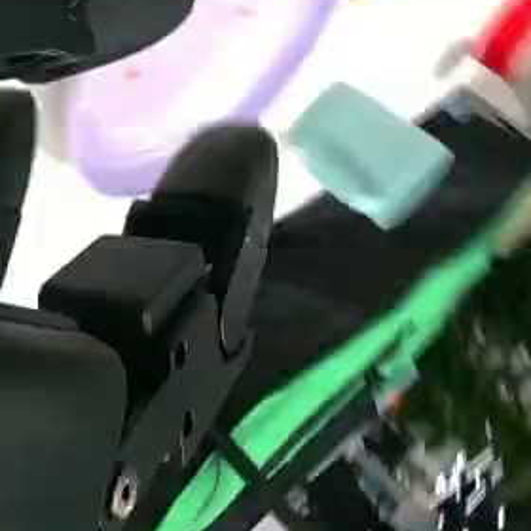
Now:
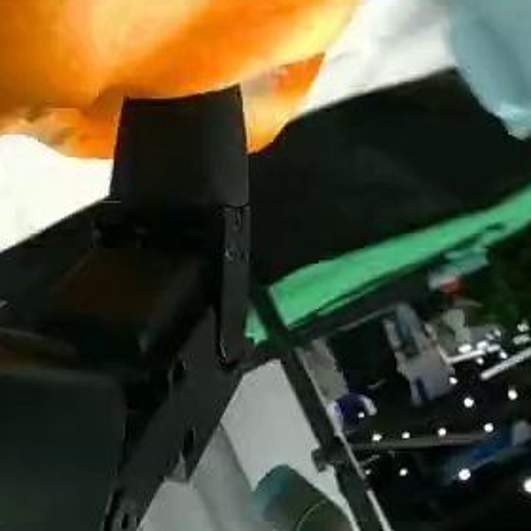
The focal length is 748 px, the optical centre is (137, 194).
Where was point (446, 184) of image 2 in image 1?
[354, 299]
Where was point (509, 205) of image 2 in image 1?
[412, 302]
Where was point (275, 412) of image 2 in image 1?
out of view
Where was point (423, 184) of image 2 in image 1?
[335, 304]
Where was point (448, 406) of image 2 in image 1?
out of view
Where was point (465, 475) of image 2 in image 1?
out of view
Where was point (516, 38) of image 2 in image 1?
[354, 151]
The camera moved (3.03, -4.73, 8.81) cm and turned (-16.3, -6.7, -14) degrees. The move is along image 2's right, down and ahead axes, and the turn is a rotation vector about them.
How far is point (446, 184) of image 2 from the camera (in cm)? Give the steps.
Same point in image 1: (354, 299)
Lens distortion: small
With the camera's turn undone = (354, 299) rotated by (16.3, 6.7, 14) degrees = (443, 149)
Parallax in y = 149 - 184 = -35 px
Pixels from centre = 149 - 194 = -45 px
Depth = (focal length * move down - pixels from centre * move ahead) / parallax = (748 * (-4.73) - (-45) * 8.81) / (-35) = (-3538.04 - (-396.45)) / (-35) = -3141.59 / (-35) = 89.8 cm
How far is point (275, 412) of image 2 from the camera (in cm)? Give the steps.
Same point in image 1: out of view, so can't triangulate
Estimated depth ~ 181.7 cm
